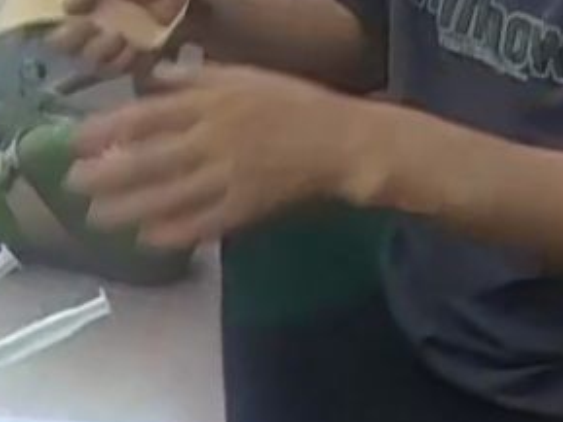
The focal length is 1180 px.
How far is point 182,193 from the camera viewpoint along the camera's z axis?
26.28 inches

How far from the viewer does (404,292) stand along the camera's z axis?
1.002 m

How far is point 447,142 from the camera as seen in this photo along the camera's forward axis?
26.71 inches

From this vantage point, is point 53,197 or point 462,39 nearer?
point 53,197

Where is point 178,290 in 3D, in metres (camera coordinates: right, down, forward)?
(-0.066, 0.051, 0.746)

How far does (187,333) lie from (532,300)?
31.5cm

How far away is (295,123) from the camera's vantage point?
0.657 metres

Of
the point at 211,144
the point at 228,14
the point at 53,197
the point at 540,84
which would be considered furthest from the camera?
the point at 228,14

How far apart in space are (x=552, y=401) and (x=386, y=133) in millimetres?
330

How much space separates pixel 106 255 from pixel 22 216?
0.059 meters

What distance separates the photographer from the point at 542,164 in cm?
69.4

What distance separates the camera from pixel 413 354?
0.962 metres

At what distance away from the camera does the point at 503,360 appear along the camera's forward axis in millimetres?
920

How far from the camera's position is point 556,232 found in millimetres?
714

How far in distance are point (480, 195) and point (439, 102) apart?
28.2 cm

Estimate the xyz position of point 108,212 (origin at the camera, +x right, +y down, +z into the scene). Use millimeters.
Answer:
(-100, 1, 679)

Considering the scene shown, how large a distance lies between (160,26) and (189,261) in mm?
241

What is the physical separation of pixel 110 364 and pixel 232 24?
42.1cm

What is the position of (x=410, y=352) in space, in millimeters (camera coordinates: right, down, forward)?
(104, 115, 964)

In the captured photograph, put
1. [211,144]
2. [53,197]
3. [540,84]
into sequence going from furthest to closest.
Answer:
[540,84]
[53,197]
[211,144]

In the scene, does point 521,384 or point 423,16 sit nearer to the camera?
point 521,384

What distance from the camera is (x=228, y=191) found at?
661 millimetres
